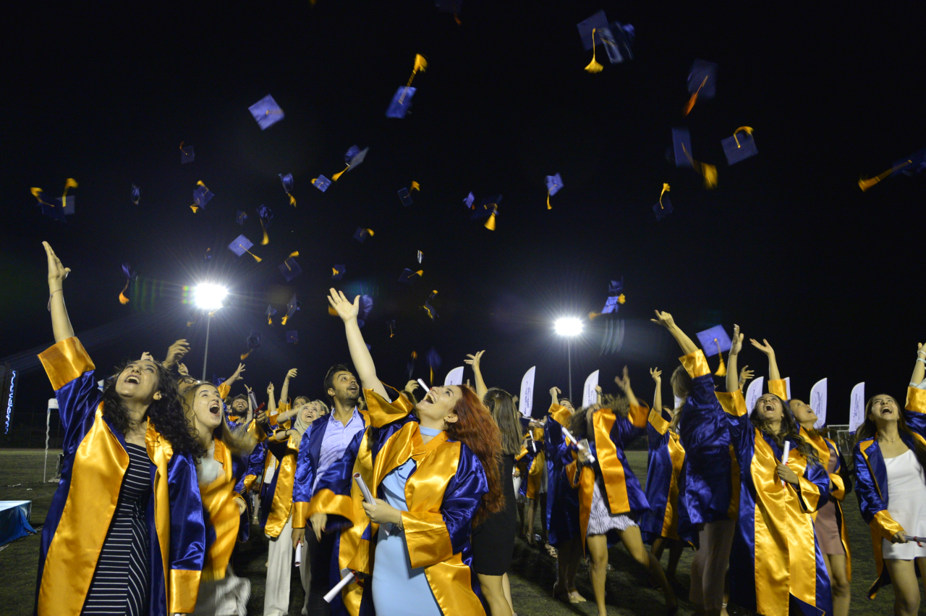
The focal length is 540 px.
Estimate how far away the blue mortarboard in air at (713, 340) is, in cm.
479.7
